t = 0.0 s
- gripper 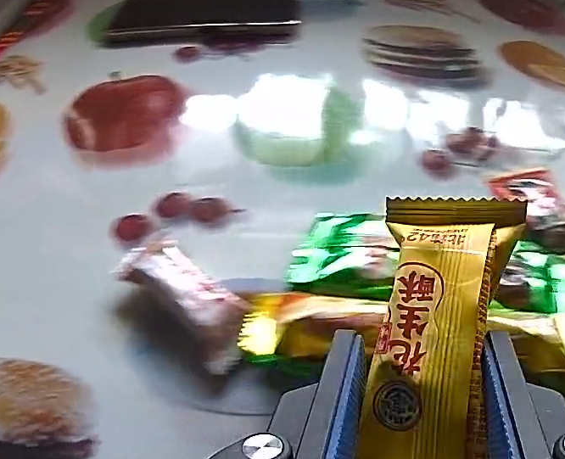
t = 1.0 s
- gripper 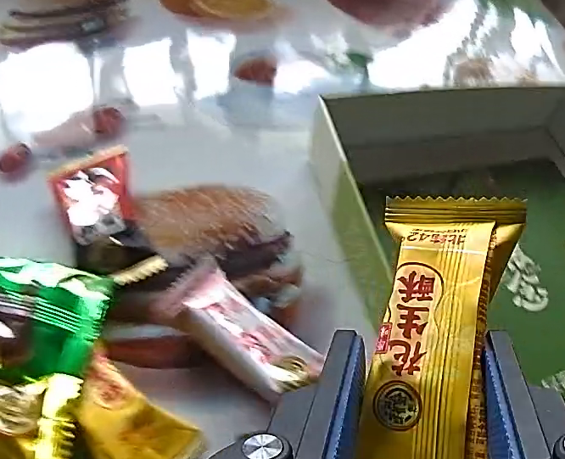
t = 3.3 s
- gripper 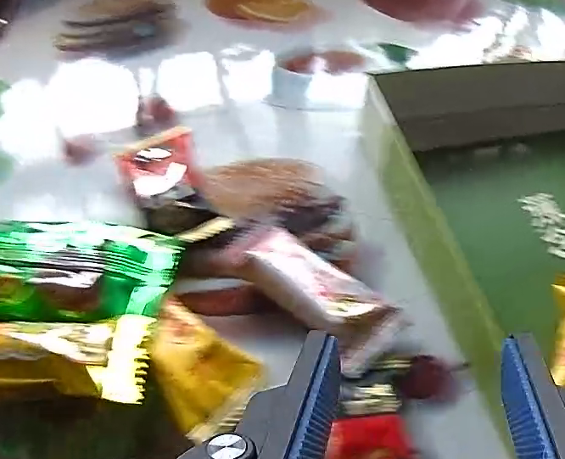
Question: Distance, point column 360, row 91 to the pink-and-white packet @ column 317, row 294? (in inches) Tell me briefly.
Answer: About 5.9 in, straight-line.

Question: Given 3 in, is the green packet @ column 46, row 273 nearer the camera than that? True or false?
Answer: false

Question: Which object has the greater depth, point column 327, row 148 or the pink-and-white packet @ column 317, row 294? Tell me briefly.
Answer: My answer is point column 327, row 148.

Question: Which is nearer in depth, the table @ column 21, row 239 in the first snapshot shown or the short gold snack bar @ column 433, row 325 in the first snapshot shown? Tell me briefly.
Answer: It's the short gold snack bar.

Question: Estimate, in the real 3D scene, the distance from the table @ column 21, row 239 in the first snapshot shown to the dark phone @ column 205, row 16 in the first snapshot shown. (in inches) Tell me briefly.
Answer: I get 9.3 in.

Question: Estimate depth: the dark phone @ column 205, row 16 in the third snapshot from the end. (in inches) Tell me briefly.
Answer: That's 15.8 in.

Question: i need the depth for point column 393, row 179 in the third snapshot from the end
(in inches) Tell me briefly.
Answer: It's about 11.3 in away.

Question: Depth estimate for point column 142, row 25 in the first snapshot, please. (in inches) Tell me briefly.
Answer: It's roughly 15.7 in from the lens.

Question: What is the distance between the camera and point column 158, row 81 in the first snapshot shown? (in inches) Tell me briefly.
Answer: Its depth is about 13.9 in.

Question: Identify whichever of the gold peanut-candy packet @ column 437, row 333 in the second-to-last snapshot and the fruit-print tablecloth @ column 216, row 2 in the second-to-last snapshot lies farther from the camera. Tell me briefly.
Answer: The fruit-print tablecloth is deeper.

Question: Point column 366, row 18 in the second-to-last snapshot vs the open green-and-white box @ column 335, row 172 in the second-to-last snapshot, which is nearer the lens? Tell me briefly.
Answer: I'd say the open green-and-white box @ column 335, row 172 in the second-to-last snapshot.

